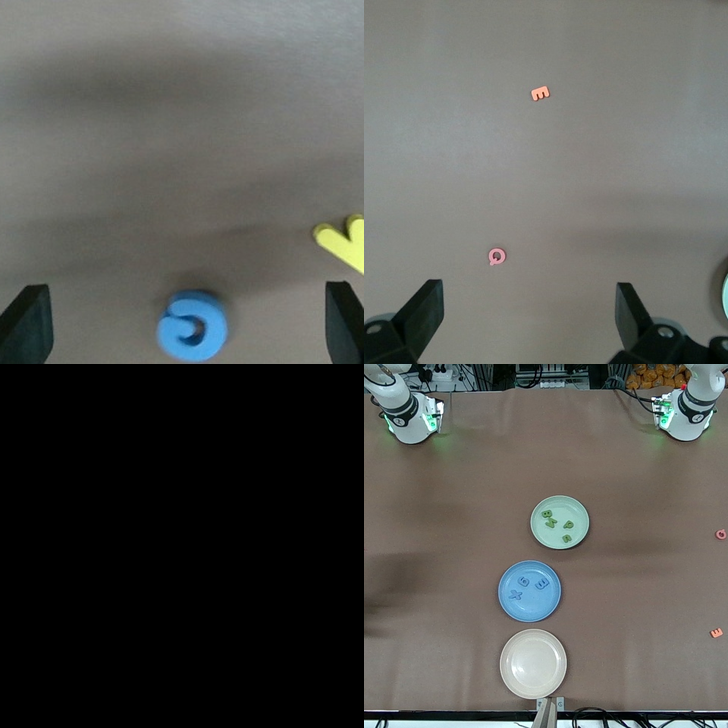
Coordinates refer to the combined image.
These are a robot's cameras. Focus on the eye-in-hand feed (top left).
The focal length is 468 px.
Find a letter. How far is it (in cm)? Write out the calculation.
Position in the image: (191, 326)
Edge pixels: (193, 291), (193, 362)
Span in the image = 362 - 291 = 71 px
Real span ≈ 3.4 cm
Distance from the camera = focal length * real span / span in the image = 468 * 3.4 / 71 = 22.4 cm
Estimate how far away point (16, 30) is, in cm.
20.2
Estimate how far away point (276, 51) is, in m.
0.203
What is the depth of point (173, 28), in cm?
20.2
